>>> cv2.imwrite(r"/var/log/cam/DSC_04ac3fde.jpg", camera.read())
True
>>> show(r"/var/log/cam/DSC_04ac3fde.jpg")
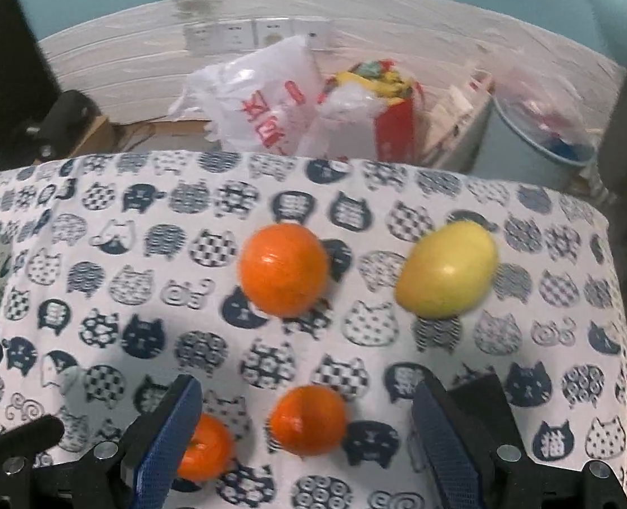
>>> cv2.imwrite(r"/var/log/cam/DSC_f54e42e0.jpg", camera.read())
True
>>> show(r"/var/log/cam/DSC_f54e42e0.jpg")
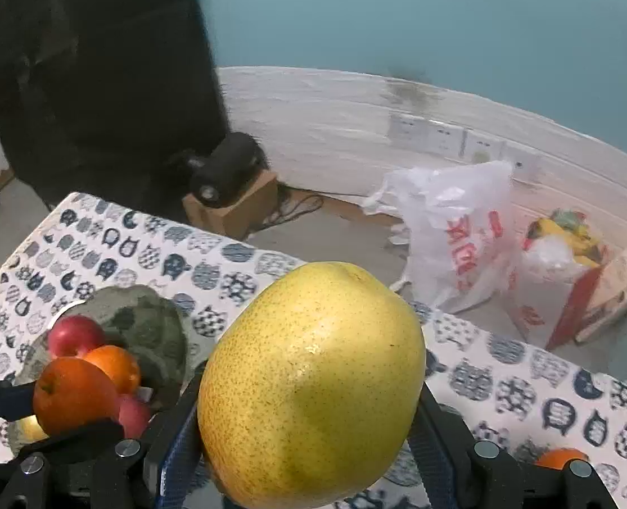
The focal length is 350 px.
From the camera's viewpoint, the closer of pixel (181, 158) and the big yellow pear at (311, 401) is the big yellow pear at (311, 401).
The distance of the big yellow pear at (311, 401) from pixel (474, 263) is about 682 mm.
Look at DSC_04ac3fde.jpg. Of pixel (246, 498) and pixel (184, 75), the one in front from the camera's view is pixel (246, 498).
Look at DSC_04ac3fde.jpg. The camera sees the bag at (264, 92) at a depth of 644 mm.
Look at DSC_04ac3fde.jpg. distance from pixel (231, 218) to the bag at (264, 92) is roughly 461 mm
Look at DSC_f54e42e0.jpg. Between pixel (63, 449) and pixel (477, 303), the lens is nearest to pixel (63, 449).
